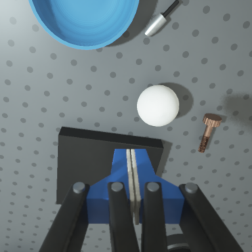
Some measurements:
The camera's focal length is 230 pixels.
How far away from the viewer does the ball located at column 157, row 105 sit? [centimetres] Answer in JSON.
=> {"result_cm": 21.8}
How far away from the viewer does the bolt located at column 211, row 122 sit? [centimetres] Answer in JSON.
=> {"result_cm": 25.6}
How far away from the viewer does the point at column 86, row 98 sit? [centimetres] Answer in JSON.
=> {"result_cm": 25.5}
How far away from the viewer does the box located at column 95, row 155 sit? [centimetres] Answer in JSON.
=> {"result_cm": 26.9}
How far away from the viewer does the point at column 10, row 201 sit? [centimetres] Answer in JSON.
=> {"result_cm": 33.2}
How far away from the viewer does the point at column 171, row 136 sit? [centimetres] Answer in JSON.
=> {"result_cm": 28.5}
